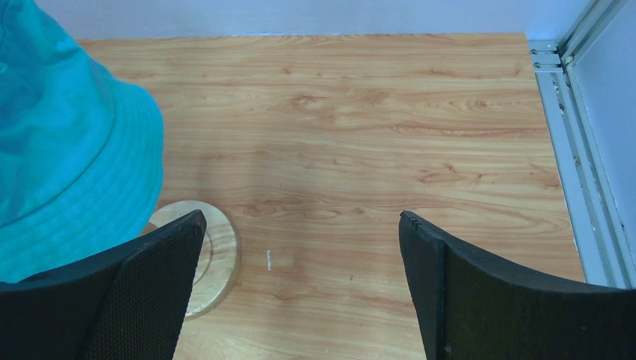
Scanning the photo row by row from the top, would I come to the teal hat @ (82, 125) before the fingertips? yes
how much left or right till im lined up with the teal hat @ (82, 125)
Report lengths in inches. 5.6 inches left
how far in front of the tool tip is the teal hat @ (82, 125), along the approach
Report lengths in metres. around 0.075 metres
